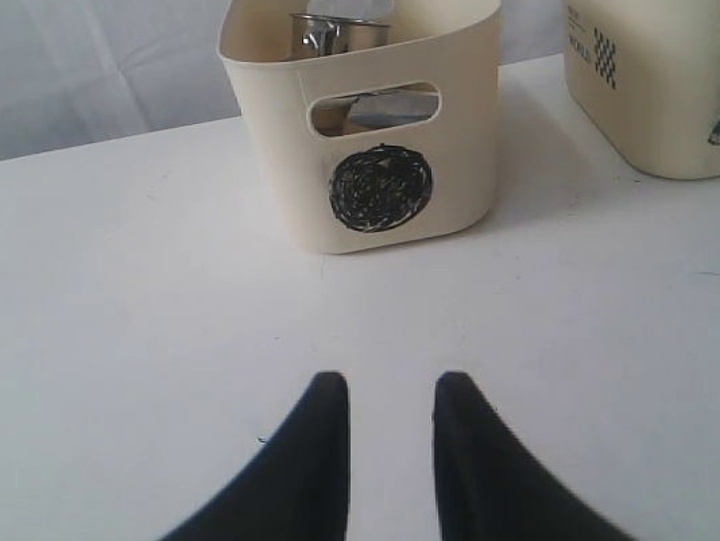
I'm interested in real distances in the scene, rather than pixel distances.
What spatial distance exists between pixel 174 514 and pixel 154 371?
0.349 m

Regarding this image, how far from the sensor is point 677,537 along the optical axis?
0.879 ft

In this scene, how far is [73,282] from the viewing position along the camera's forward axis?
50.5 centimetres

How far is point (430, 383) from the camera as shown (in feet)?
1.190

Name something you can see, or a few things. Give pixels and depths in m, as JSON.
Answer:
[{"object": "circle bin", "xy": [278, 139], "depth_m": 0.404}, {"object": "triangle bin", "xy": [653, 84], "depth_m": 0.439}]

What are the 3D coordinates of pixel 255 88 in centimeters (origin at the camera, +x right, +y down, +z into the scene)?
(-6.0, -10.5, 38.2)

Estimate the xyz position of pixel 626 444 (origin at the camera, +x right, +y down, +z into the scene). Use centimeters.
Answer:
(12.4, 8.0, 31.0)

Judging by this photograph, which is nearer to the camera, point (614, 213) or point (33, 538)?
point (33, 538)

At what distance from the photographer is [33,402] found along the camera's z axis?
0.401m

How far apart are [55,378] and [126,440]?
8.5 centimetres

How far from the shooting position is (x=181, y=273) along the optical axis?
49.2 cm

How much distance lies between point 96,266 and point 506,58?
50.5 cm

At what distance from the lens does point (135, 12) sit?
69.2cm

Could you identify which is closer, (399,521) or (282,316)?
(399,521)

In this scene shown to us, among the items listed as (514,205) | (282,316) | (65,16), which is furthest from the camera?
(65,16)

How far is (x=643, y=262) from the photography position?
0.416 m

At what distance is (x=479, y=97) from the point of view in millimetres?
403

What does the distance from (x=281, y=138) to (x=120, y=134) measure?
438 mm
